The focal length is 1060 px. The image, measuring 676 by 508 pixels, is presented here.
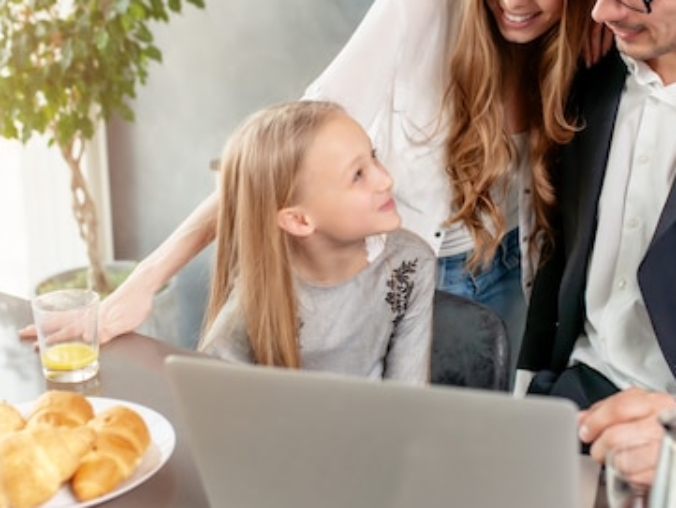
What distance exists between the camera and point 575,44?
171 centimetres

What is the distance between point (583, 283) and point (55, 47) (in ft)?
5.74

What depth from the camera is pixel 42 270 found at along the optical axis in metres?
3.75

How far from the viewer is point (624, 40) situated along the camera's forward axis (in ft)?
4.87

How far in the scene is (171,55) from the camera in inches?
134

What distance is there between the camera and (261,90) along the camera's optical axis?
128 inches

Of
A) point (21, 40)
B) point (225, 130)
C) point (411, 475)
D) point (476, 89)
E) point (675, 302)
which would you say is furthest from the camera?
point (225, 130)

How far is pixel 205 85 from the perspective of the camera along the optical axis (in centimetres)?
336

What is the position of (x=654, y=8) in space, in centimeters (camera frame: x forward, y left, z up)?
(142, -43, 34)

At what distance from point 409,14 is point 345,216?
1.66ft

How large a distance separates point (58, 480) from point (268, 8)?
2.31 metres

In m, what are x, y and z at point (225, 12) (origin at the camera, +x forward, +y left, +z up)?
(3.24, 0.34, 0.74)

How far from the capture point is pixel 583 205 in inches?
64.4

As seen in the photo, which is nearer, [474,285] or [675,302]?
[675,302]

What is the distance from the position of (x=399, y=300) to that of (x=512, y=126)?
0.44 m

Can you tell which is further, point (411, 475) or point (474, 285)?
point (474, 285)

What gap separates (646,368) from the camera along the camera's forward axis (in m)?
1.61

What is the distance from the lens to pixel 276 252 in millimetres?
1579

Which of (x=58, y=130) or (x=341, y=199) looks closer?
(x=341, y=199)

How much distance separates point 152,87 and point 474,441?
280cm

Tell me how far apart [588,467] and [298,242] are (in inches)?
28.6

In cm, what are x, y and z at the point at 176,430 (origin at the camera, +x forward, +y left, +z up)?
(121, 18, -20)

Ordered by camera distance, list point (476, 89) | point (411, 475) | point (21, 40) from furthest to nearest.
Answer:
1. point (21, 40)
2. point (476, 89)
3. point (411, 475)
